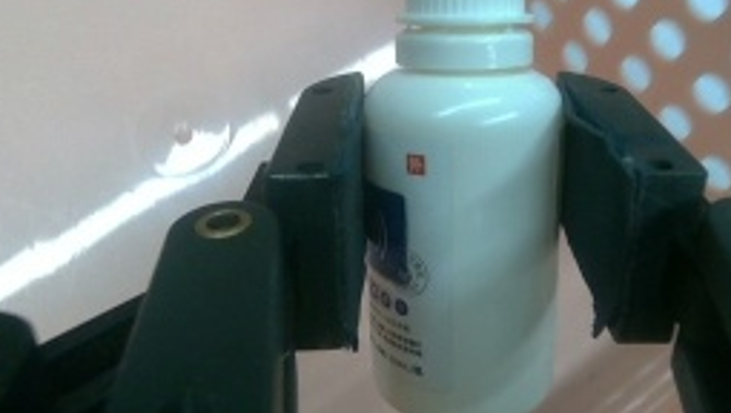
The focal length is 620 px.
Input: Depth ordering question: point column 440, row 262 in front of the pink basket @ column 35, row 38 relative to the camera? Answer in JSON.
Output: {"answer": true}
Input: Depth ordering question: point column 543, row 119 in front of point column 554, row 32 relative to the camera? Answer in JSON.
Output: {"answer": true}
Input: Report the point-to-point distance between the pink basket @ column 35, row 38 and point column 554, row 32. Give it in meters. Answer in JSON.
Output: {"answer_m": 0.15}
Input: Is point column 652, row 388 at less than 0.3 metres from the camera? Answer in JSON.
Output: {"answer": true}
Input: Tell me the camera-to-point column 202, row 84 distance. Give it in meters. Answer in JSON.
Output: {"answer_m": 0.18}
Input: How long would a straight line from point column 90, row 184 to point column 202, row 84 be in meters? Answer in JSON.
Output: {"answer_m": 0.04}
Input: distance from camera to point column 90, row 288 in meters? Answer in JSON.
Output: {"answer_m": 0.17}
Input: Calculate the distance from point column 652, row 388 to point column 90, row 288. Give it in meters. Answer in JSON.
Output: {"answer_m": 0.15}
